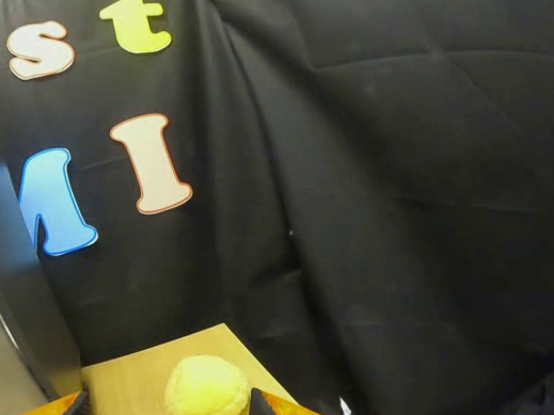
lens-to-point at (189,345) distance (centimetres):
82
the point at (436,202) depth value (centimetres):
71
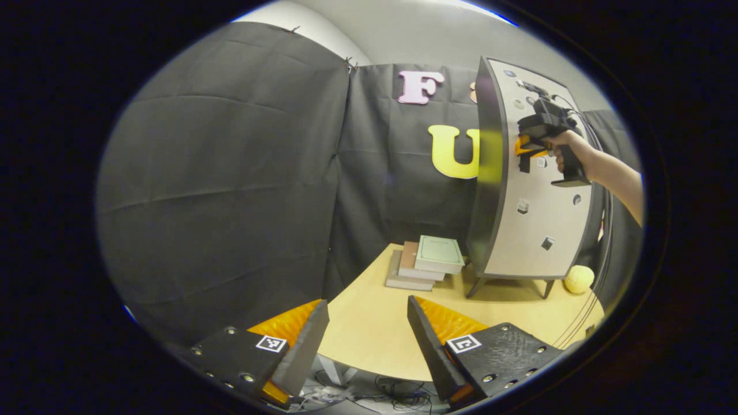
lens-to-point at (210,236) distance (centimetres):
49
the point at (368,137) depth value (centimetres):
98
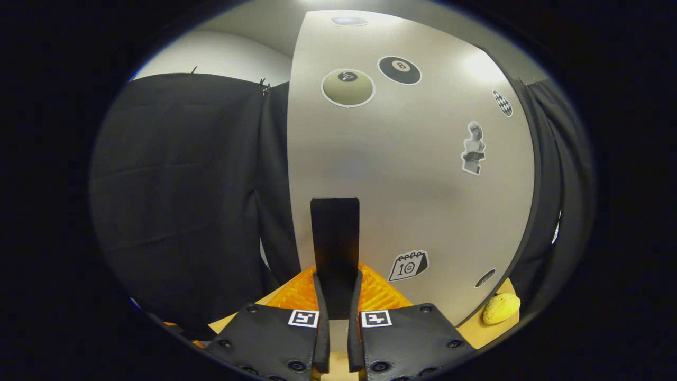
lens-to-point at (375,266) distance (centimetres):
13
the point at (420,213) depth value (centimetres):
13
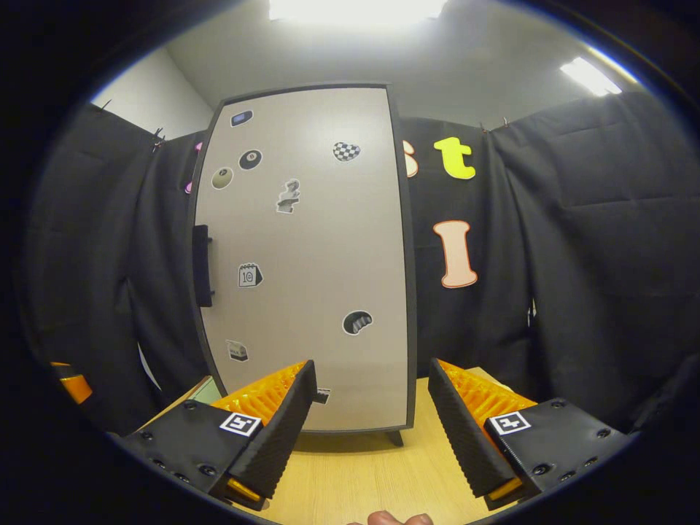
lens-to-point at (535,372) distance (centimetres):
61
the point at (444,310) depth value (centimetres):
94
